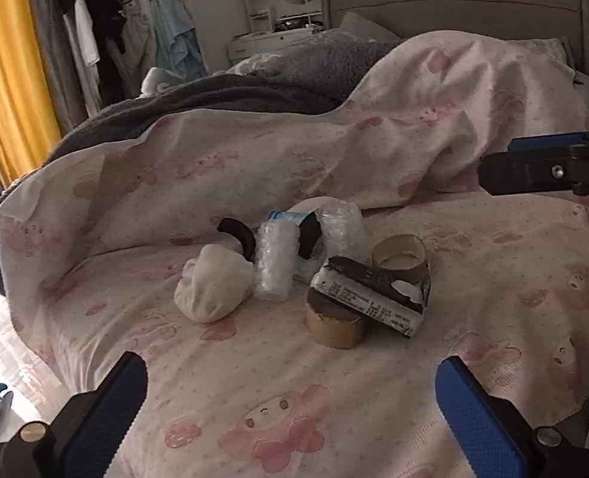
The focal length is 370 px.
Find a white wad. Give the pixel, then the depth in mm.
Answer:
(211,289), 267 mm

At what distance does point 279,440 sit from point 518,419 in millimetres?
149

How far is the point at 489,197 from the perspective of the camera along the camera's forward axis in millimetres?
367

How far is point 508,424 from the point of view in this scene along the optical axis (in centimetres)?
6.9

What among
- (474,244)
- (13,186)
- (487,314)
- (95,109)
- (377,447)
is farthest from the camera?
(95,109)

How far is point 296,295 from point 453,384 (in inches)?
8.00

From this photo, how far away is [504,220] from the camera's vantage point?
1.099 ft

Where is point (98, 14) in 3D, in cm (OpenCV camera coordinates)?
(-96.3, -113.1, 137.5)

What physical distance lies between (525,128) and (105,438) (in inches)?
16.93

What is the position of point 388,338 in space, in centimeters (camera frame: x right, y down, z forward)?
(6.3, 6.6, 23.3)

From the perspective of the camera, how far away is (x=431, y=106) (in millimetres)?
414

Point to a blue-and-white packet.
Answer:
[286, 218]

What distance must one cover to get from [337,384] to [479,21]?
187.6cm

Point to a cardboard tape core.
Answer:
[334,326]

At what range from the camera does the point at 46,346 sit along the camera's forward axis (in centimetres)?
39.2

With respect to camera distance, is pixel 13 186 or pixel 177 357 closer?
pixel 177 357

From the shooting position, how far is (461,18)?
1.448 meters

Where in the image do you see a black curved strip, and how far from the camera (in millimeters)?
[238,233], 367 millimeters

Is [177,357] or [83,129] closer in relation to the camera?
[177,357]

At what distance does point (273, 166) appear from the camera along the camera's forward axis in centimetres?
40.0

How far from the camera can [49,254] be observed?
1.124 feet
